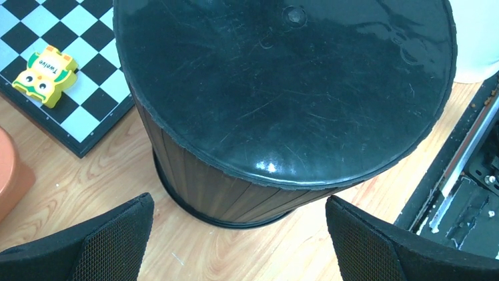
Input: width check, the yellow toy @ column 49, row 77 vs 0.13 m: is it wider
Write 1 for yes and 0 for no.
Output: 0
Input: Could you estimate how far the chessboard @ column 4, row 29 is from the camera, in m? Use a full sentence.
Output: The chessboard @ column 4, row 29 is at a depth of 0.383 m.
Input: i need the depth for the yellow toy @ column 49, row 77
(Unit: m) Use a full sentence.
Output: Looking through the camera, the yellow toy @ column 49, row 77 is about 0.360 m away.
